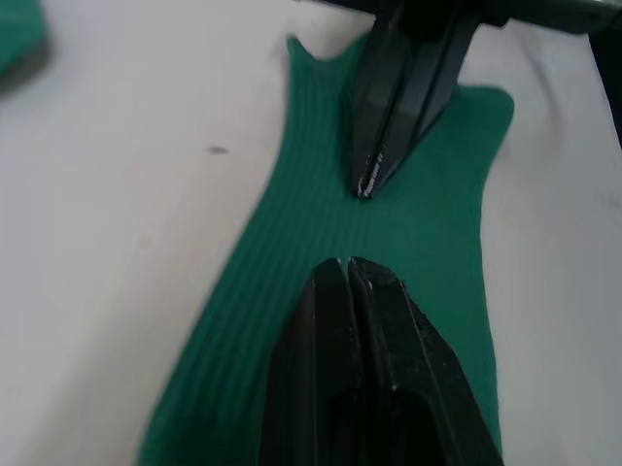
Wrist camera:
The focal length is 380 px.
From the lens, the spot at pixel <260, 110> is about 150 mm away.
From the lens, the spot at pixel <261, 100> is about 153 mm away.
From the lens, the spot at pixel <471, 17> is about 125 mm away.
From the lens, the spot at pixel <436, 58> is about 124 mm away.
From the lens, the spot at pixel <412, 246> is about 121 mm away.
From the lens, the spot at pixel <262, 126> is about 145 mm away.
